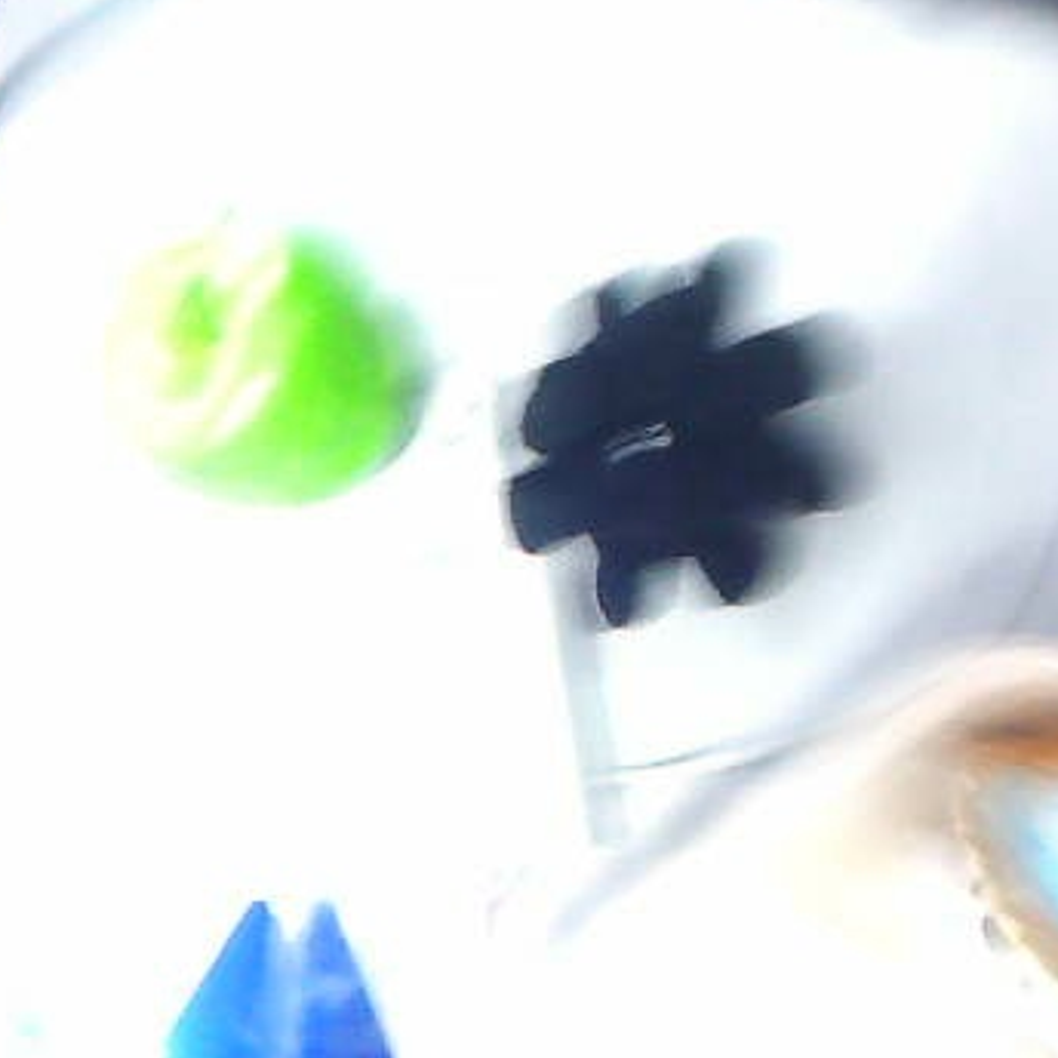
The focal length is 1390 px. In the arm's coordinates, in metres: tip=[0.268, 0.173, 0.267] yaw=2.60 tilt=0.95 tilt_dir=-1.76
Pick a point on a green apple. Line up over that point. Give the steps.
Green apple: pixel (259, 370)
Going straight down, the gripper lands at: (865, 868)
Error right in the image ≈ -0.119 m
Error up in the image ≈ 0.106 m
Image right, in the arm's axes = (cos(yaw), sin(yaw)) = (cos(2.60), sin(2.60)) = (-0.857, 0.516)
Image up, in the arm's axes = (-sin(yaw), cos(yaw)) = (-0.516, -0.857)
Move = error right × image right + error up × image up = -0.119 × (-0.857, 0.516) + 0.106 × (-0.516, -0.857) = (0.047, -0.152) m
New position = tip + move = (0.268, 0.173) + (0.047, -0.152) = (0.315, 0.021) m
Distance to move = √(0.047² + (-0.152)²) = 0.159 m
Lined up before the move (within 0.02 m)? 0.159 ≥ 0.02, so no
